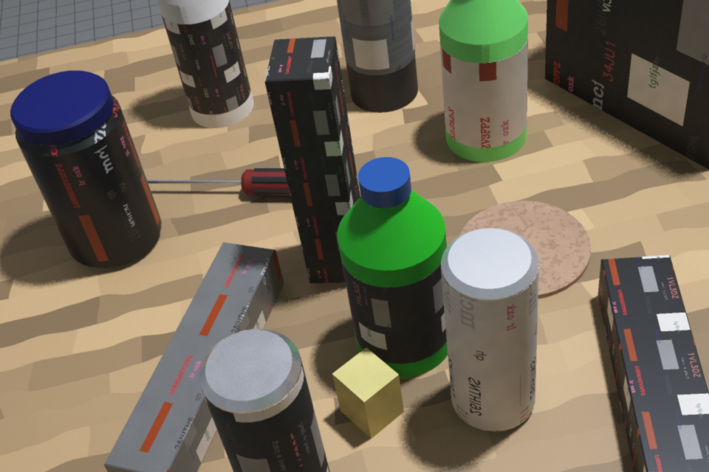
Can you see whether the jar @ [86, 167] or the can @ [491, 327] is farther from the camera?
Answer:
I think the jar.
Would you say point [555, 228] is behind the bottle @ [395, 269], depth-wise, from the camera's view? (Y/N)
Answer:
Y
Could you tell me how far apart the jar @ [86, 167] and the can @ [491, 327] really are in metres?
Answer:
That's roughly 0.312 m.
